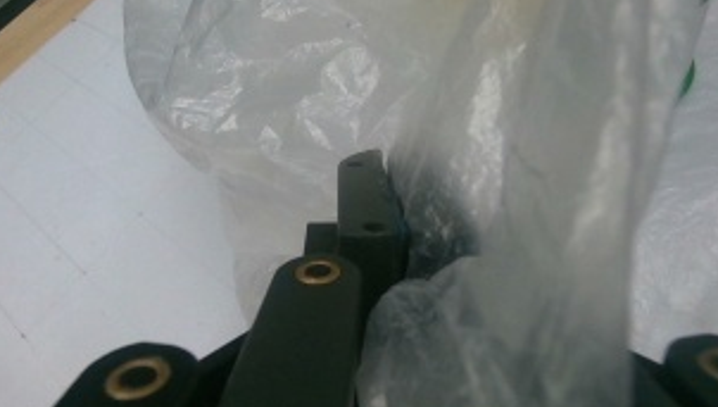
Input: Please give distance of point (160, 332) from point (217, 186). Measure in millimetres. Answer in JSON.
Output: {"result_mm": 57}
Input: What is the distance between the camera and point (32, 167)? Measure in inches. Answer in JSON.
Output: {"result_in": 9.2}
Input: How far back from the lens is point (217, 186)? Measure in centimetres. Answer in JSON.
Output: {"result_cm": 19.6}
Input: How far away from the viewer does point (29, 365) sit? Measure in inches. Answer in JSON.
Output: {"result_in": 7.0}
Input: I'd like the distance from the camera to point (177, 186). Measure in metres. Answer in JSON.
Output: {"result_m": 0.202}
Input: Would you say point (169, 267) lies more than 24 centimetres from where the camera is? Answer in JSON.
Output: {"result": false}
